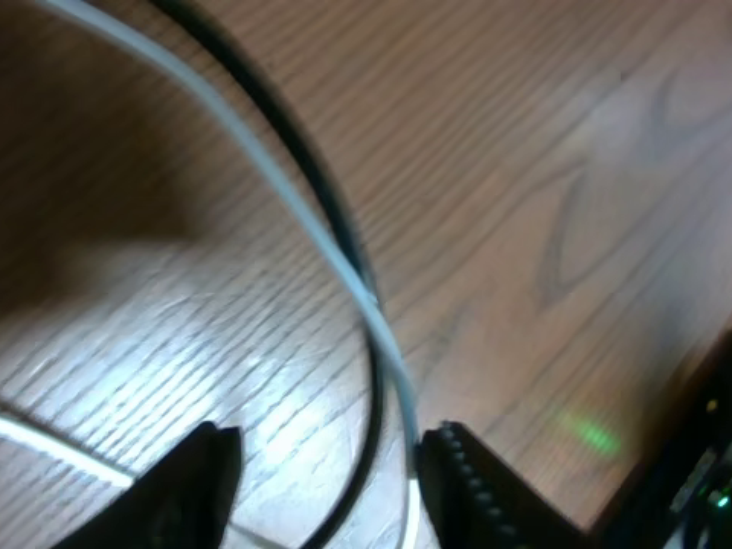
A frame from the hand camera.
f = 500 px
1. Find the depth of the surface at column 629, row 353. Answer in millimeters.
275 mm
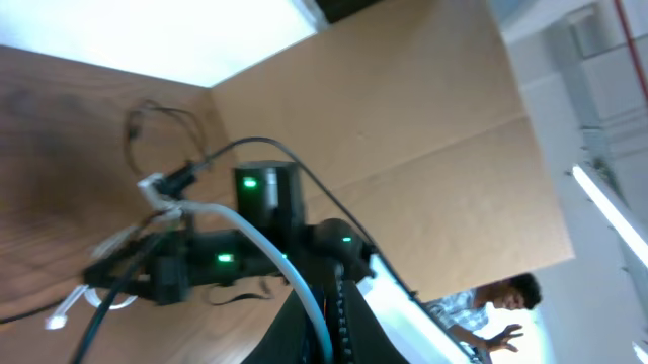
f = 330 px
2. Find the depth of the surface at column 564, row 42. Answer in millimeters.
2840 mm
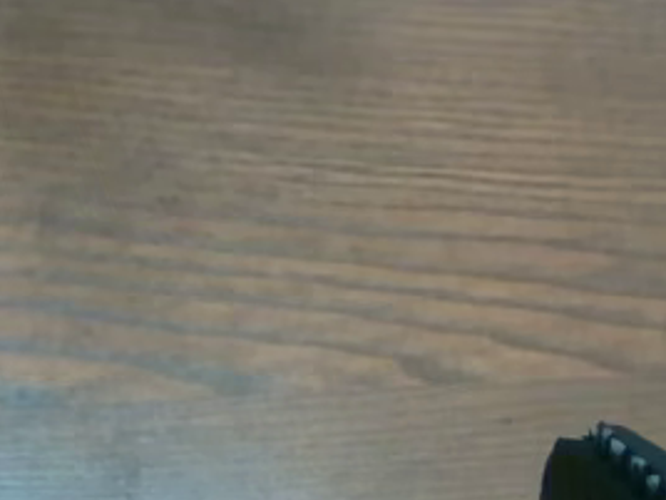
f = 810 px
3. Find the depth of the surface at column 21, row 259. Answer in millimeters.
302 mm
